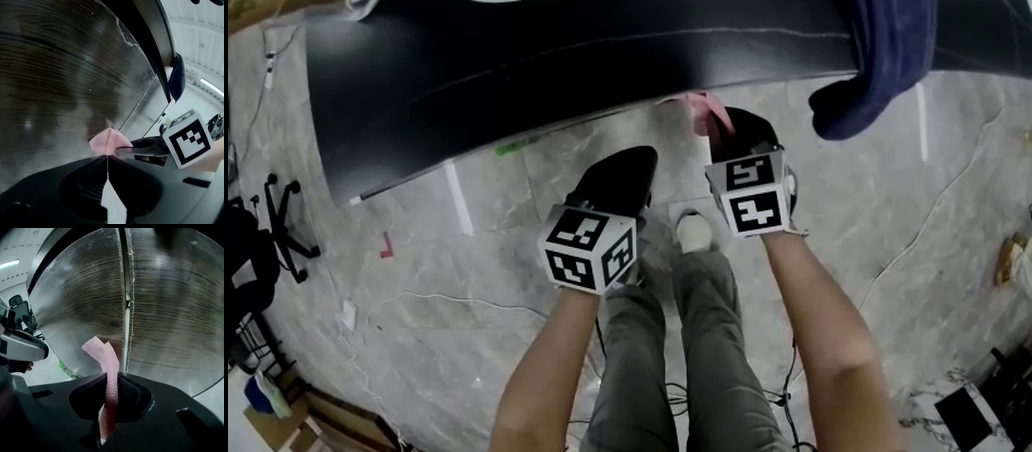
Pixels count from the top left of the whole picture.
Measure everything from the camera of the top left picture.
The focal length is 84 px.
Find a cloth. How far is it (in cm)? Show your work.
Position in the image: (108, 141)
Opposite edges: (93, 151), (123, 135)
Size in the image = √((123 − 93)² + (151 − 135)²) = 34 px
Physical size ≈ 8.6 cm
Depth = focal length × physical size ÷ size in the image = 84 × 8.6 ÷ 34 = 21.2 cm
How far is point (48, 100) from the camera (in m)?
0.076
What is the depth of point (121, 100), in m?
0.148
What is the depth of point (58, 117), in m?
0.094
